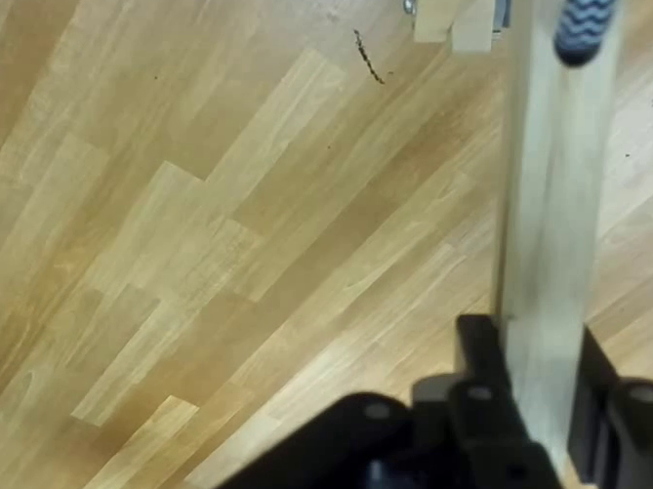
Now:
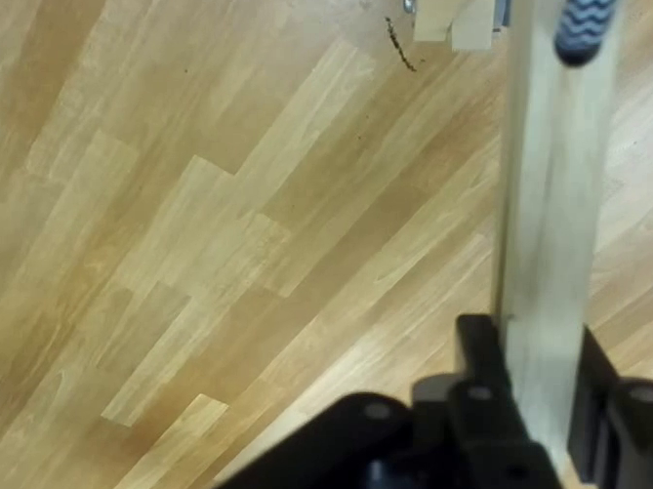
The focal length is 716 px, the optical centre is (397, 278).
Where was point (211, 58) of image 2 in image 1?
[181, 65]
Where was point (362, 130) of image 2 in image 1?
[331, 139]
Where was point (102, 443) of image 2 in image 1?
[73, 442]
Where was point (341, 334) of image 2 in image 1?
[310, 339]
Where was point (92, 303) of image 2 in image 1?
[62, 303]
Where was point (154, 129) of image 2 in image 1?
[124, 133]
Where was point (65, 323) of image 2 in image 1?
[35, 323]
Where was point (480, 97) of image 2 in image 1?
[448, 110]
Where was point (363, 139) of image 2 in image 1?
[332, 148]
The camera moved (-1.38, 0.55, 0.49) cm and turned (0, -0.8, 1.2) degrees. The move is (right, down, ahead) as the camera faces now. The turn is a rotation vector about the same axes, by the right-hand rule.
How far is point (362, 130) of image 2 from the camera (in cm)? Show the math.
Match in image 1: (331, 139)
Lens distortion: small
Corrected for the turn = (331, 139) rotated by (0, 0.8, -1.2) degrees = (338, 140)
Shift in x = 338 - 362 = -24 px
Pixels from centre = 338 - 397 = -59 px
Depth = (focal length · move right - pixels from centre · move ahead) / shift = (716 · (-1.38) - (-59) · 0.49) / (-24) = (-988.08 - (-28.91)) / (-24) = -959.17 / (-24) = 40.0 cm
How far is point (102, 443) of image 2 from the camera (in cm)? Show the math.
Match in image 1: (73, 442)
Lens distortion: small
Corrected for the turn = (73, 442) rotated by (0, 0.8, -1.2) degrees = (88, 448)
Shift in x = 88 - 102 = -14 px
Pixels from centre = 88 - 397 = -309 px
Depth = (focal length · move right - pixels from centre · move ahead) / shift = (716 · (-1.38) - (-309) · 0.49) / (-14) = (-988.08 - (-151.41)) / (-14) = -836.67 / (-14) = 59.8 cm
